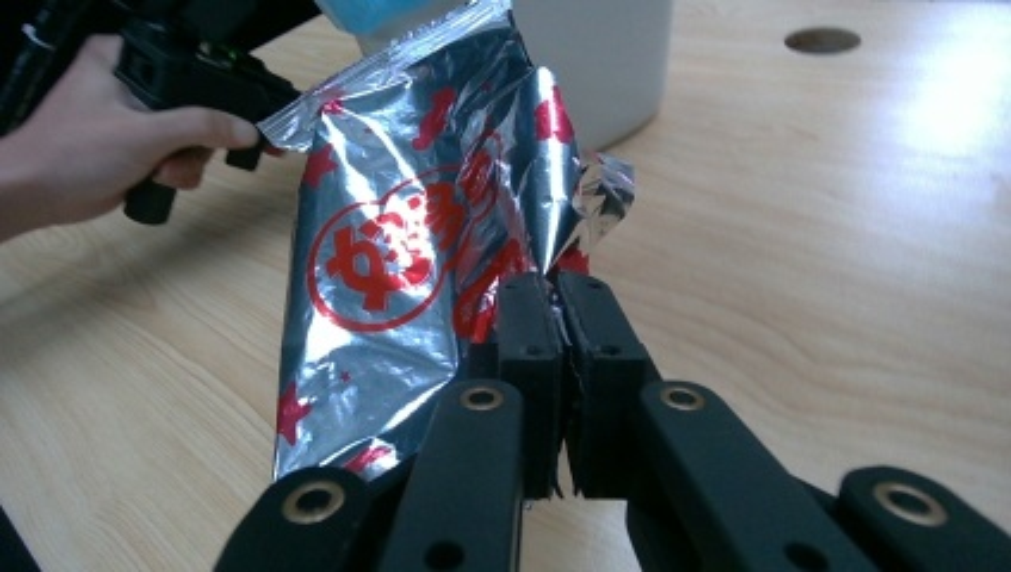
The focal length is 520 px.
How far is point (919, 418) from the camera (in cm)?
17.9
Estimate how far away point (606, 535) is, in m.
0.172
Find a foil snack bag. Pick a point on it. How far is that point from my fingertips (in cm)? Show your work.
Where the fingertips would meet: at (545, 325), depth: about 11.2 cm
Foil snack bag: at (432, 129), depth: about 15.5 cm
Ahead = object depth - fingertip depth = 15.5 - 11.2 = 4.3 cm
Right of the fingertips: about -3.0 cm
Down from the fingertips: about -5.5 cm
Straight-line distance = sqrt(ahead^2 + right^2 + down^2) = sqrt(4.3^2 + (-3.0)^2 + (-5.5)^2) = 7.6 cm
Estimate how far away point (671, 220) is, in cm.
27.1
